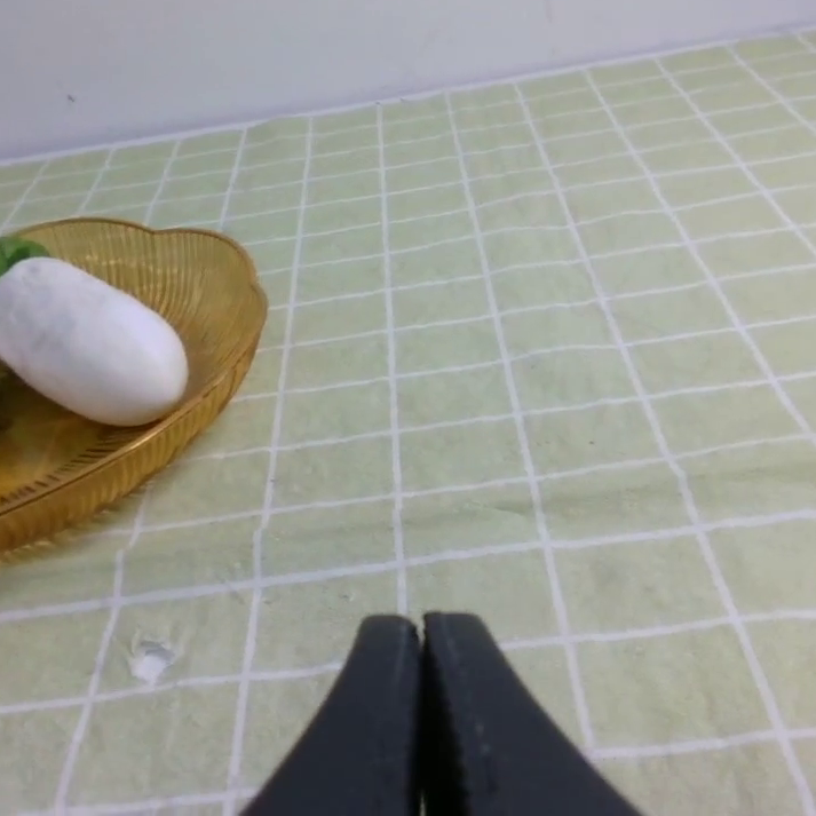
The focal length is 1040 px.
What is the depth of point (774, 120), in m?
0.592
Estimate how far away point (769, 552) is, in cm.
31.7
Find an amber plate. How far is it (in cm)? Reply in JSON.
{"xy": [164, 259], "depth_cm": 49.8}
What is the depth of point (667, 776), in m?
0.261
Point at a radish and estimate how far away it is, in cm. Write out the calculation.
Location: (77, 337)
Opposite edges: (52, 401), (115, 288)
Size in pixels = sqrt((115 - 52)^2 + (401 - 288)^2) = 129 px
Actual size: about 5.3 cm
Distance = focal length * actual size / size in pixels = 1040 * 5.3 / 129 = 42.7 cm
